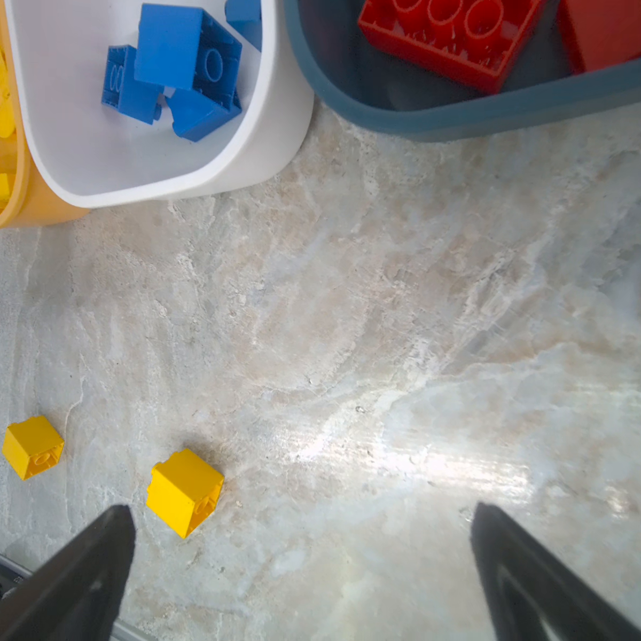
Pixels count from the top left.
### The gripper should point straight at the red lego seen at column 463, row 38. How far must it move in each in-plane direction?
A) right 2.6 in, then up 4.6 in B) right 2.6 in, then down 4.6 in C) left 2.6 in, then down 4.6 in D) left 2.6 in, then up 4.6 in
A)

### how far left or right do the fingers have to go to be in line with the blue lego seen at column 132, row 96
A) right 3.6 in B) left 3.6 in
B)

### I want to point straight at the blue lego seen at column 132, row 96. In my camera view, up or down?
A) up B) down
A)

### How far forward until the jaws are level with the red lego seen at column 463, row 38?
A) 7.3 in B) 4.5 in
B)

### Forward gap along the approach axis between gripper tips and the blue lego seen at column 132, row 96?
A) 3.1 in B) 6.8 in
B)

